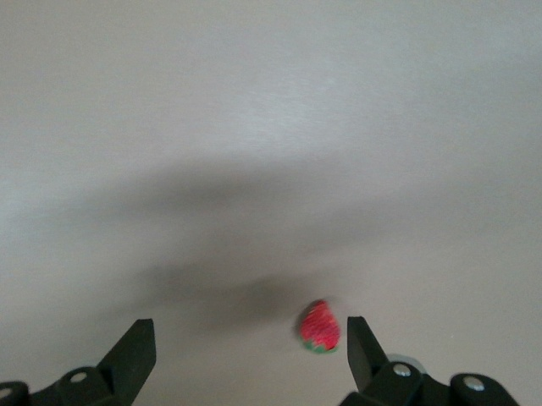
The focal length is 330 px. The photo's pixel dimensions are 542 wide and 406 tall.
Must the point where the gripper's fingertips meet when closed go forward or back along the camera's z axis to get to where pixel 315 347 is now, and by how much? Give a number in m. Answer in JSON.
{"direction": "forward", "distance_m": 0.074}

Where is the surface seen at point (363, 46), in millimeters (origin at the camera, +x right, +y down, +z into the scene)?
(64, -111, 228)

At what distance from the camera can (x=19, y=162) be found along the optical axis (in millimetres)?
228

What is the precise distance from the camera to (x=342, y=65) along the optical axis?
230mm

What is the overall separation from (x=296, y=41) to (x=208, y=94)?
71mm

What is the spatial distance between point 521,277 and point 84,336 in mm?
350

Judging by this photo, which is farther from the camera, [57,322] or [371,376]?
[57,322]

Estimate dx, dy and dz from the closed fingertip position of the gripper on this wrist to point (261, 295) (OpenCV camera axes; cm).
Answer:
(0.2, 1.1, 9.1)

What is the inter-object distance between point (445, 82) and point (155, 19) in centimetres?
20.7

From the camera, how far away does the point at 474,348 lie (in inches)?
10.71

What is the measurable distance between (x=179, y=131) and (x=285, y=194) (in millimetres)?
88

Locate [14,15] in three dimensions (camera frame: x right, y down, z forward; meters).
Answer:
(-0.168, -0.123, 0.213)

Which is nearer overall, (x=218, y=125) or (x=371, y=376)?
(x=371, y=376)

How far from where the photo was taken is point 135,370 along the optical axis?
0.128 m

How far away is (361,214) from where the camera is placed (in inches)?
9.79

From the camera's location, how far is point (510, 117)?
0.242 metres

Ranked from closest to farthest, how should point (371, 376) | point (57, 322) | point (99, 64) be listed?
1. point (371, 376)
2. point (99, 64)
3. point (57, 322)

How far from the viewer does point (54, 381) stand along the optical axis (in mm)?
256

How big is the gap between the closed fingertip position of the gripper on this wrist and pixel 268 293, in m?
0.092

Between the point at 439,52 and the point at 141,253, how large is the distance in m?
0.261

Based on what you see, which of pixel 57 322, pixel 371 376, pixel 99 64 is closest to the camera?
pixel 371 376

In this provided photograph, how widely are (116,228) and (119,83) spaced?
103 mm

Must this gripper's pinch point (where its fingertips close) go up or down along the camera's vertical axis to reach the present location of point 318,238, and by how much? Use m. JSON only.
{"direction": "up", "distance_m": 0.033}

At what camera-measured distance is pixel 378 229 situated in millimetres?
251

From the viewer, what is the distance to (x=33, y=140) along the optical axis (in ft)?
0.740

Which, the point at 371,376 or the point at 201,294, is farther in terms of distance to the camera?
the point at 201,294

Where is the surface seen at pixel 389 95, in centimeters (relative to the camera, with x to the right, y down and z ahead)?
(8.4, -7.9, 23.5)
